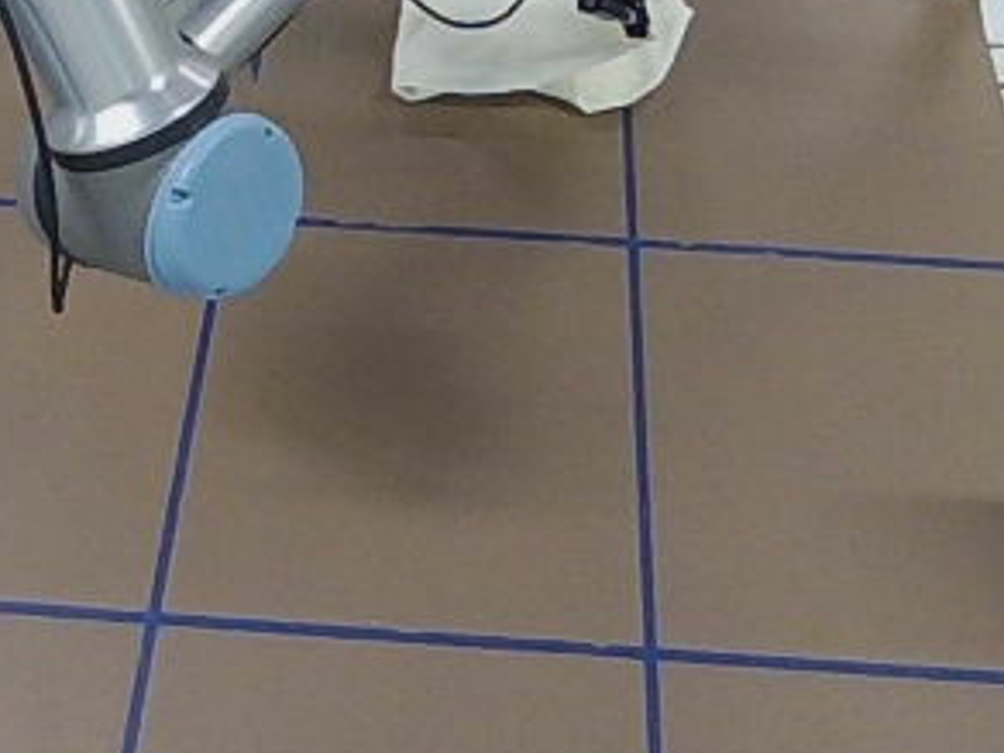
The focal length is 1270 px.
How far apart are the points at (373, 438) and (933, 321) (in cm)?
53.8
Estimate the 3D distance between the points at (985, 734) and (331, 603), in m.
0.514
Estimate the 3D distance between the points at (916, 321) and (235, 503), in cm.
65.0
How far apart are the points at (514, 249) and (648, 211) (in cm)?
14.4
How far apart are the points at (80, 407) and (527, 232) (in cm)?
45.4
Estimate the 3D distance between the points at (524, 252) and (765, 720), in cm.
46.9
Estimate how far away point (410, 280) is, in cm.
121.6
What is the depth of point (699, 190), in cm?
127.7
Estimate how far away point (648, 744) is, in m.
0.967
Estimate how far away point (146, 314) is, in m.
1.187
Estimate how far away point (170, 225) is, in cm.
74.3
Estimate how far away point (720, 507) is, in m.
1.081
